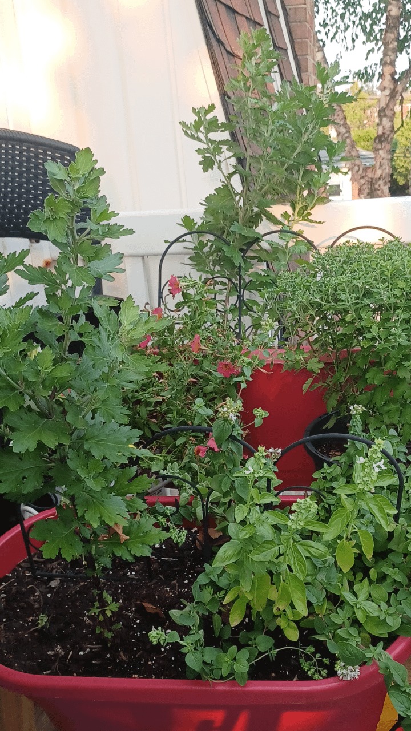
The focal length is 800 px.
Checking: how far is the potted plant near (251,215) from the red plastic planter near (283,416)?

1.4 ft

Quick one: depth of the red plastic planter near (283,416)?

4.5 ft

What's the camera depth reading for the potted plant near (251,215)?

5.2 ft

